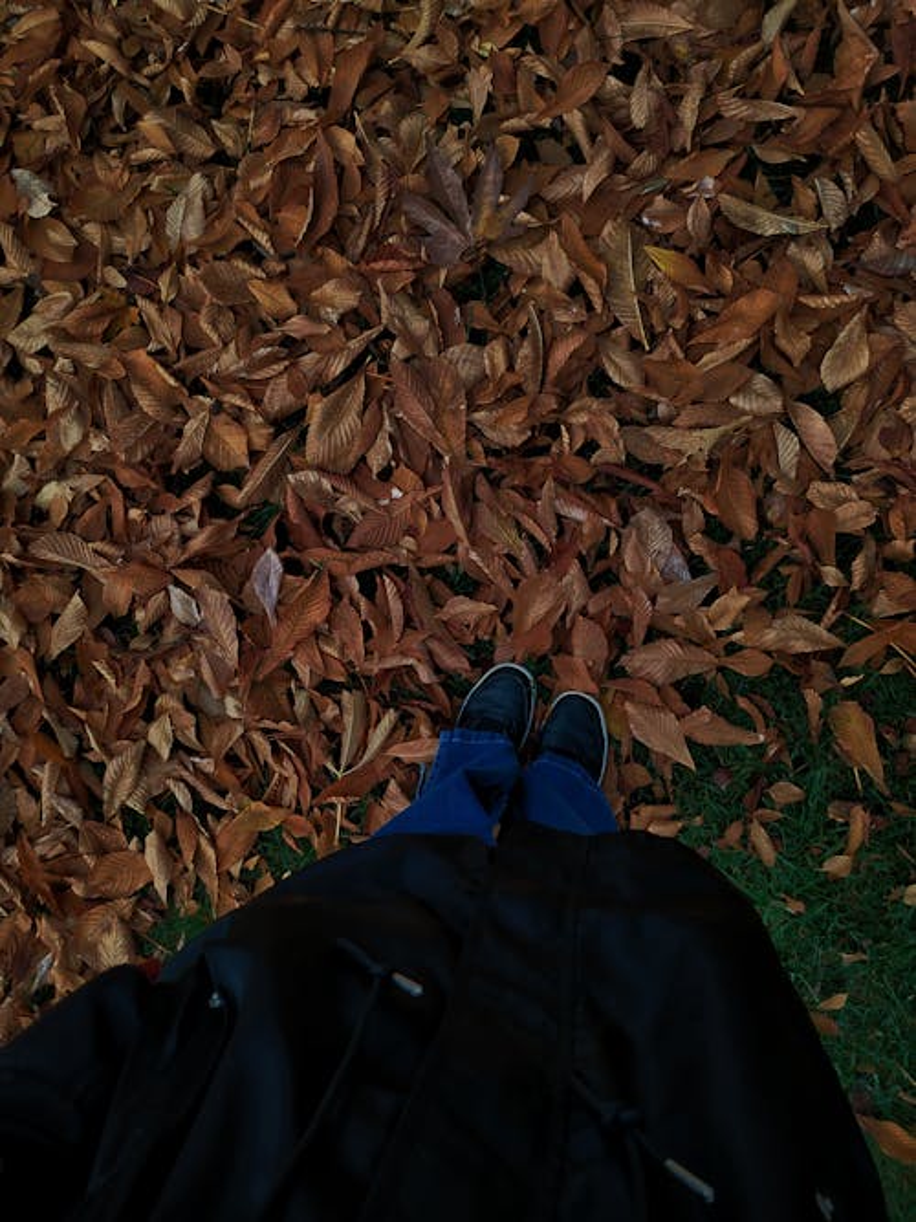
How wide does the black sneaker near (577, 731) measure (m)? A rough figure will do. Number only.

0.1

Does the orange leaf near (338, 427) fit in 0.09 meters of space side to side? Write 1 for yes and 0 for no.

1

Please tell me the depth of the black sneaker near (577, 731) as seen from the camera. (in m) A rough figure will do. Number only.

1.9

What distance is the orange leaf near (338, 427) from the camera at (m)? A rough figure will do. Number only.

1.9

